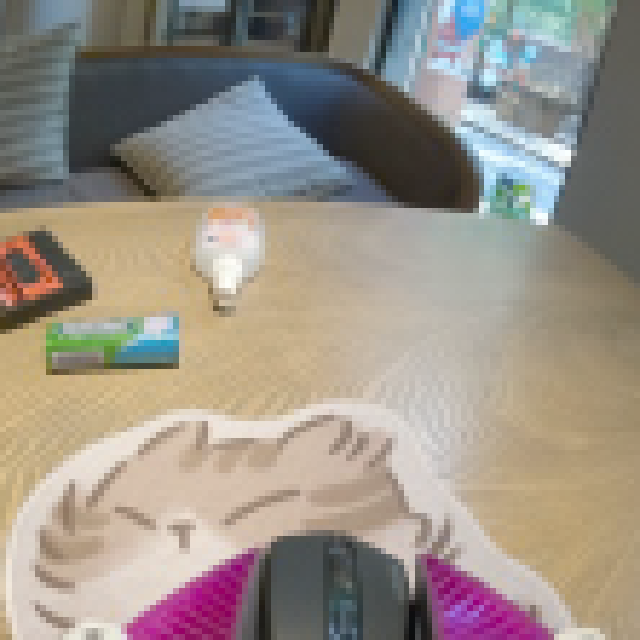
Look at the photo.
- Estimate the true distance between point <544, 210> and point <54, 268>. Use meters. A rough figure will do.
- Just about 1.40 meters.
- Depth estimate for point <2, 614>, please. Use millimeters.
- Around 153 millimeters.
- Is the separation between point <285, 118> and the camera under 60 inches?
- yes
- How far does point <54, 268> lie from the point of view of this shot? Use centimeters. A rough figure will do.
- The camera is 35 centimeters from point <54, 268>.
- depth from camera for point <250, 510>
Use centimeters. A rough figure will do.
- It's roughly 23 centimeters from the lens.
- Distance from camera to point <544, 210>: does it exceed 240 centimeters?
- no
